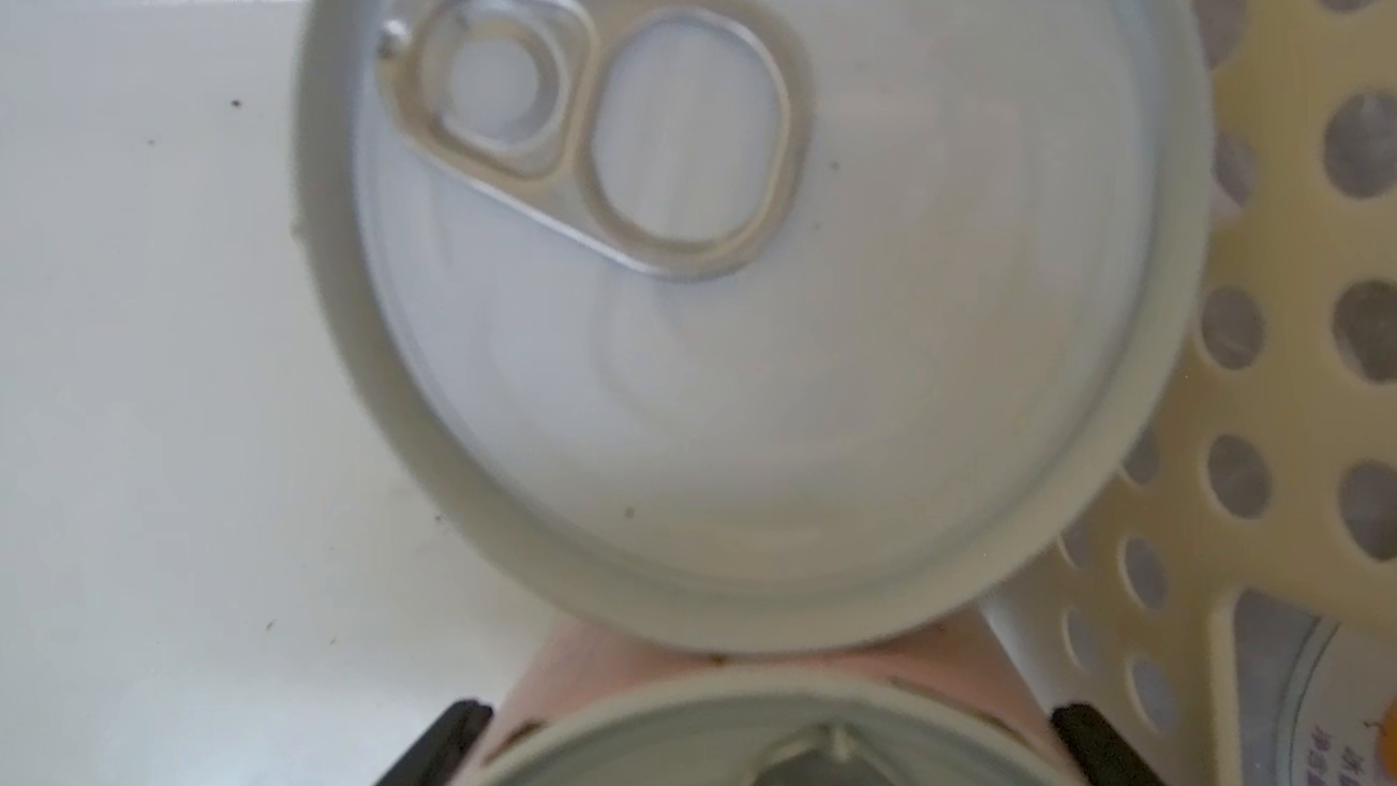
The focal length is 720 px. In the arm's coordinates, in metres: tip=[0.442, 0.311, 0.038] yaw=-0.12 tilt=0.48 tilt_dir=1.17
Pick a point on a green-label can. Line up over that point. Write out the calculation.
Green-label can: at (744, 216)
Going straight down, the gripper lands at: (731, 647)
Offset right in the image ≈ -0.006 m
Offset up in the image ≈ 0.060 m
Image right, in the arm's axes = (cos(yaw), sin(yaw)) = (cos(-0.12), sin(-0.12)) = (0.993, -0.120)
Image up, in the arm's axes = (-sin(yaw), cos(yaw)) = (0.120, 0.993)
Move = offset right * image right + offset up * image up = -0.006 * (0.993, -0.120) + 0.060 * (0.120, 0.993) = (0.001, 0.060) m
Goal = tip + move = (0.442, 0.311) + (0.001, 0.060) = (0.443, 0.371) m
Distance to move = sqrt(0.001^2 + 0.060^2) = 0.060 m
Lined up to begin with (within 0.02 m)? 0.060 >= 0.02, so no
